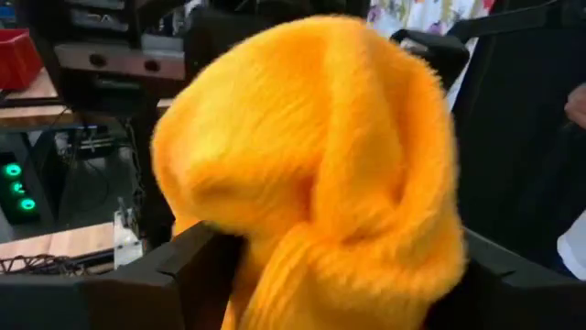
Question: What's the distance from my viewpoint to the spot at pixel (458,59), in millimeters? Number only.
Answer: 153

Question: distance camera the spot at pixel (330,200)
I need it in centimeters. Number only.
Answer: 6.5

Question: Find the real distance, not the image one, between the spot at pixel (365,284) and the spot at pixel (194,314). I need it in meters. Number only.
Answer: 0.038

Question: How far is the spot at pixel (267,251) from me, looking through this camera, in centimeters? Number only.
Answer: 7.4

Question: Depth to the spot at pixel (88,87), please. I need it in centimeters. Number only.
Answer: 13.6

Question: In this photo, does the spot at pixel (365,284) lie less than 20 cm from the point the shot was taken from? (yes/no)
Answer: Yes.

